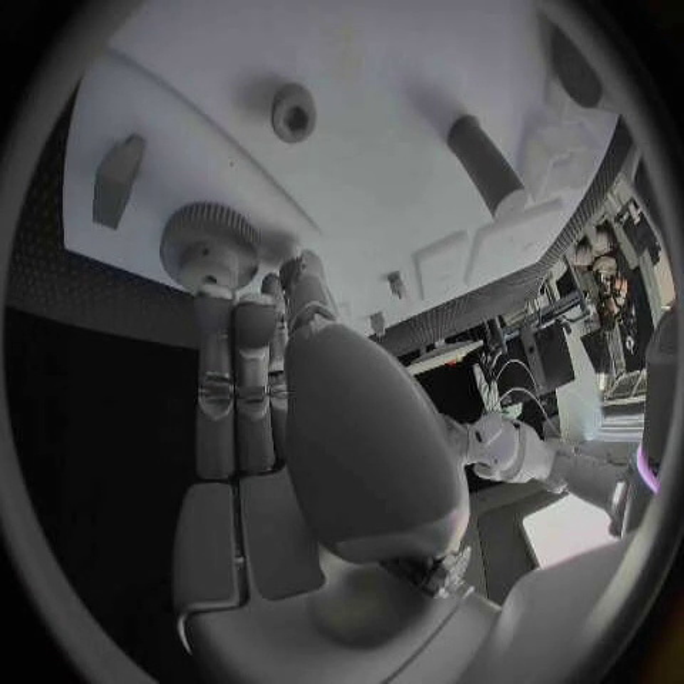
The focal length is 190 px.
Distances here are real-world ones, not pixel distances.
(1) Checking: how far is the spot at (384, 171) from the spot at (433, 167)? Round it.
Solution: The distance is about 3 centimeters.
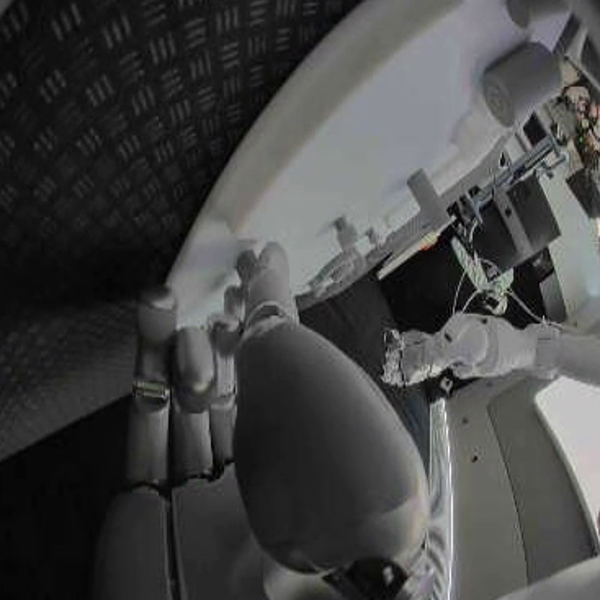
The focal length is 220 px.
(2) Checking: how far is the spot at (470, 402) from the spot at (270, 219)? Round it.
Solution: The distance is about 298 centimeters.
